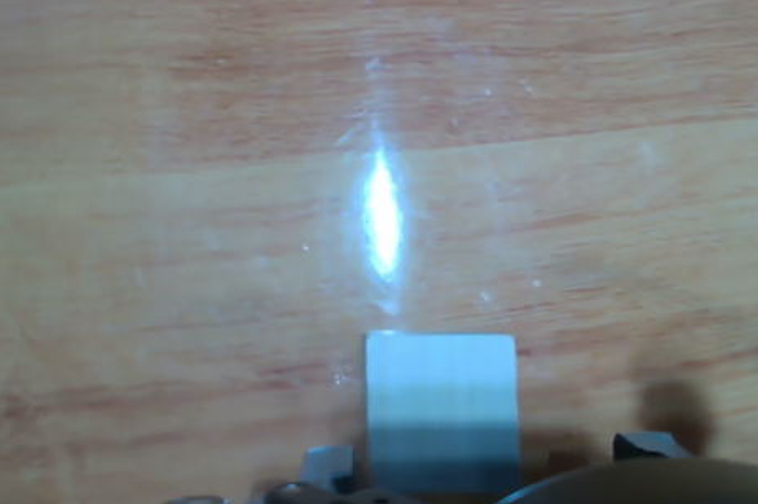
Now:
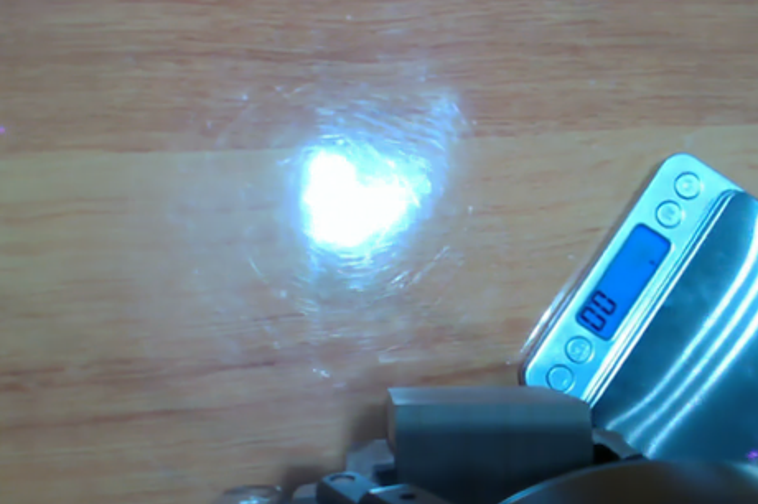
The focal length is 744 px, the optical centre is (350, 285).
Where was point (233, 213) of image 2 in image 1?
[483, 206]
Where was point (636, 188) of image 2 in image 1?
out of view
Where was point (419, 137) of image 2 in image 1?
[665, 122]
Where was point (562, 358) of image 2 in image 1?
out of view
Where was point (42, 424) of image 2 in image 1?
[306, 419]
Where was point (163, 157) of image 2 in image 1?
[412, 155]
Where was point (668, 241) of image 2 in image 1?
out of view
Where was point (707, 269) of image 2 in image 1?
out of view
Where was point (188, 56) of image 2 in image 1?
[432, 56]
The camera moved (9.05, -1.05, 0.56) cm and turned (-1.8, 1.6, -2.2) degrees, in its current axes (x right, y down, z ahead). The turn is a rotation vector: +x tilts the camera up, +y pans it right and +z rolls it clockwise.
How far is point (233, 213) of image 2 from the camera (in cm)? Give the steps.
In image 1: (483, 206)
Lens distortion: small
Corrected for the turn = (483, 206) rotated by (1.8, -1.6, 2.2) degrees = (465, 187)
Disparity in x = 465 - 233 = 232 px
Pixels from centre = 465 - 350 = 115 px
Depth = (focal length * move right - pixels from centre * move ahead) / disparity = (744 * 9.05 - 115 * 0.56) / 232 = (6733.2 - 64.4) / 232 = 6668.8 / 232 = 28.7 cm
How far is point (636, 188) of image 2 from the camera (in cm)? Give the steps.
In image 1: out of view, so can't triangulate
Depth ≈ 28.6 cm
